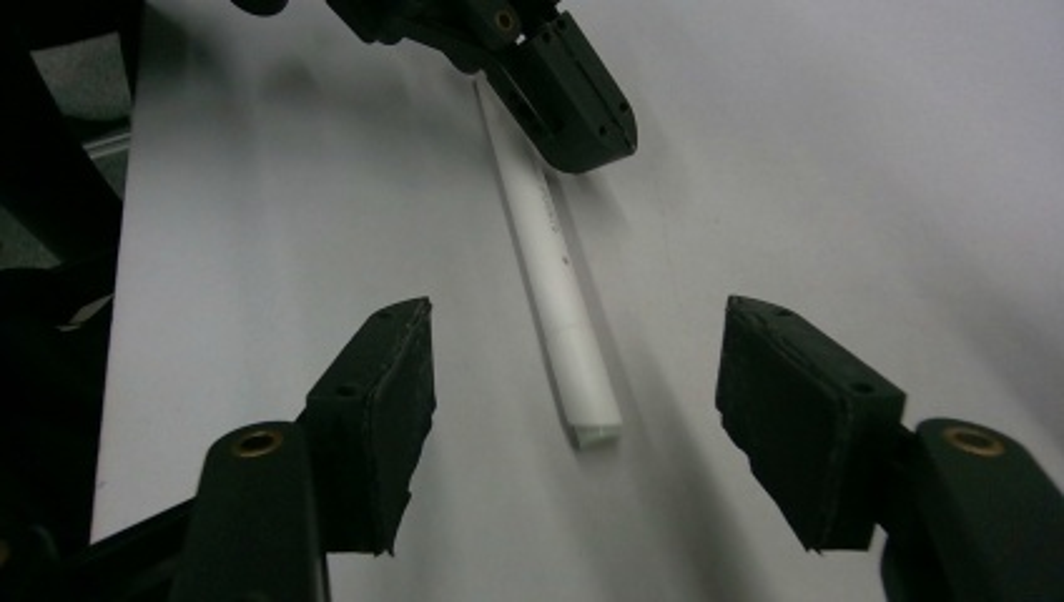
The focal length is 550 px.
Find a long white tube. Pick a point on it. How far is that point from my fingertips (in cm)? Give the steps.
Where the fingertips would meet: at (574, 332), depth: about 11.2 cm
Long white tube: at (578, 367), depth: about 14.0 cm
Ahead = object depth - fingertip depth = 14.0 - 11.2 = 2.8 cm
Right of the fingertips: about 0.3 cm
Down from the fingertips: about 1.1 cm
Straight-line distance = sqrt(ahead^2 + right^2 + down^2) = sqrt(2.8^2 + 0.3^2 + 1.1^2) = 3.0 cm
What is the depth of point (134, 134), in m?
0.204
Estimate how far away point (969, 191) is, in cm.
15.9
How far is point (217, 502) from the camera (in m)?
0.057
